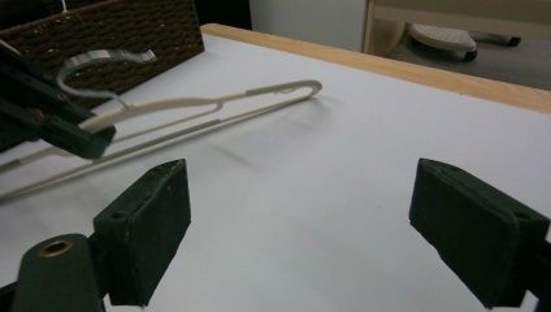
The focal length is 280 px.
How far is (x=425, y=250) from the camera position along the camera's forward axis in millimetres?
214

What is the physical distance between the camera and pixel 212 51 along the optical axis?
20.99 inches

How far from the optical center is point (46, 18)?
34.2 cm

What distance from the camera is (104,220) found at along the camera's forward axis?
0.212 ft

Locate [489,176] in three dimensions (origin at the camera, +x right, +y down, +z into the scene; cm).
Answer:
(19.8, 1.9, 25.8)

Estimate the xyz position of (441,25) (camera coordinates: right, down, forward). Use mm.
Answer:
(732, -575, 1235)

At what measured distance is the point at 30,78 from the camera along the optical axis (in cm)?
22.2

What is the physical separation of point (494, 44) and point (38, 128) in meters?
2.234

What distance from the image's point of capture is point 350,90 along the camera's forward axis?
1.270ft

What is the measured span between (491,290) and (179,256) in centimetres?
21.3

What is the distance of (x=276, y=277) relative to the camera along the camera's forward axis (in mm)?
210

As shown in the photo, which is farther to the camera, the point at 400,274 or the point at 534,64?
the point at 534,64

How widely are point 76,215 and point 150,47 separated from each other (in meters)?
0.292

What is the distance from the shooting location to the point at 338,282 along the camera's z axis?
203 mm

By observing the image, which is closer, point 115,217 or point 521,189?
point 115,217

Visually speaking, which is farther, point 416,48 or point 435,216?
point 416,48

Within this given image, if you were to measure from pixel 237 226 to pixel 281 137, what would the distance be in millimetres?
124

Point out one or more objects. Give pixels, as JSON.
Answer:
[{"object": "hanger", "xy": [260, 98]}]
